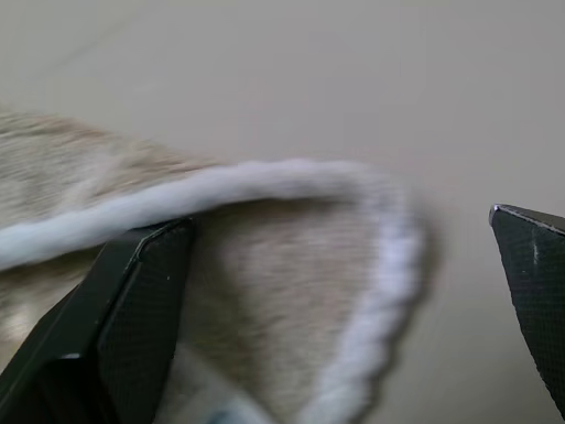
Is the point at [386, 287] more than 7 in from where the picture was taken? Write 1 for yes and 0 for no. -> 0
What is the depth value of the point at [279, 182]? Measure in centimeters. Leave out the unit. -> 9.8
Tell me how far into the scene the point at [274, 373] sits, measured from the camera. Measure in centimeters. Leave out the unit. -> 9.6
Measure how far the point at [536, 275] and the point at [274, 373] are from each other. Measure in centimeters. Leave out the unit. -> 5.7
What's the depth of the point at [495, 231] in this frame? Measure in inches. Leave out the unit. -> 3.9
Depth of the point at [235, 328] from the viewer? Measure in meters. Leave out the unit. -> 0.099
